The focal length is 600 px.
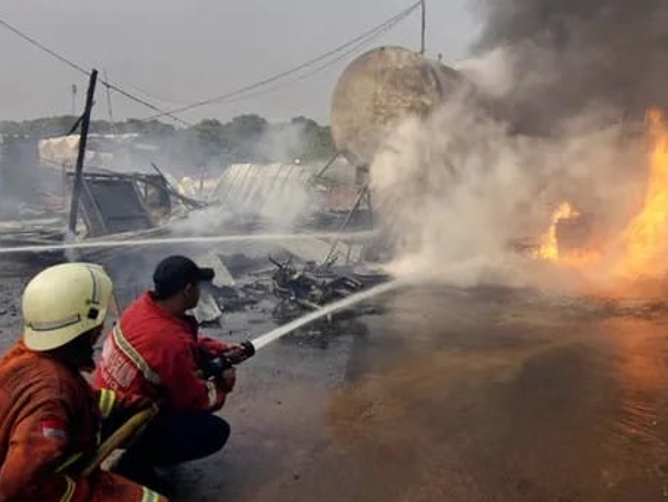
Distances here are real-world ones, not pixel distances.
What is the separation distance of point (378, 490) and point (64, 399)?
190 cm

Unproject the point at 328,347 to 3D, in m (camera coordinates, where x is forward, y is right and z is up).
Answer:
(6.25, -0.05, -1.02)

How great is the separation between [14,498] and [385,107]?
1014cm

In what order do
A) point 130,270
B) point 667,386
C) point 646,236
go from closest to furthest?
point 667,386
point 130,270
point 646,236

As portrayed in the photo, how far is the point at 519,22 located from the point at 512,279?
6063mm

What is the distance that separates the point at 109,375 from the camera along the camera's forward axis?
319 cm

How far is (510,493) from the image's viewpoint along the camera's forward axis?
336cm

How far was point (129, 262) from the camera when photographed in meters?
10.6

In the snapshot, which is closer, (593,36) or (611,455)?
(611,455)

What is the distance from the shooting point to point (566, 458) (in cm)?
373

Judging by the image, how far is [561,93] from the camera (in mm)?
11880

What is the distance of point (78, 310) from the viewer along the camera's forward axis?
2522mm

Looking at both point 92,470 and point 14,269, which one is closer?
point 92,470

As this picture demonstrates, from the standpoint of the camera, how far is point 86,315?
2.55 meters

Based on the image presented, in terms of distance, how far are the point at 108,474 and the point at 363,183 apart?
10203mm

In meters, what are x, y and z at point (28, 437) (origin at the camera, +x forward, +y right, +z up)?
(2.23, -1.12, -0.69)

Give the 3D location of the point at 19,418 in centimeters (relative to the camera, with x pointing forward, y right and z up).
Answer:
(229, -118, -63)

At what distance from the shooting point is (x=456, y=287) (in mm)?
9060

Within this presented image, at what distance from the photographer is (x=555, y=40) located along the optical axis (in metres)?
11.9

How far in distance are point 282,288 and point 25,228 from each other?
38.1ft

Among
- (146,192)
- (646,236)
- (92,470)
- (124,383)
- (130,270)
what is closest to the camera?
(92,470)

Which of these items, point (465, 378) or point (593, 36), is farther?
point (593, 36)

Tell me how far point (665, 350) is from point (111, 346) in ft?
17.3
